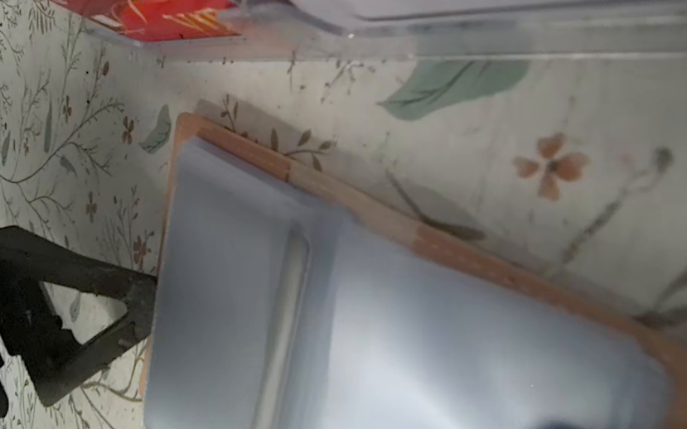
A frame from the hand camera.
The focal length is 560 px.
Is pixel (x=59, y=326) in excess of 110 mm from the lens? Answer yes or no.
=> yes
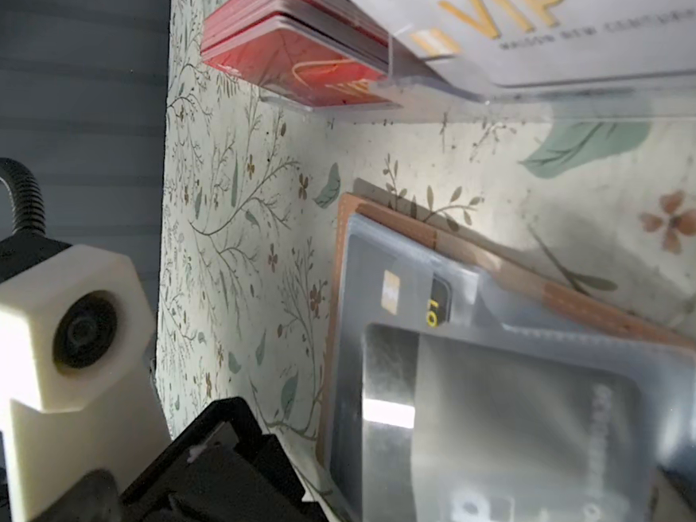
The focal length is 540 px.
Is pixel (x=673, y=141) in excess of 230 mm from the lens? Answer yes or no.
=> no
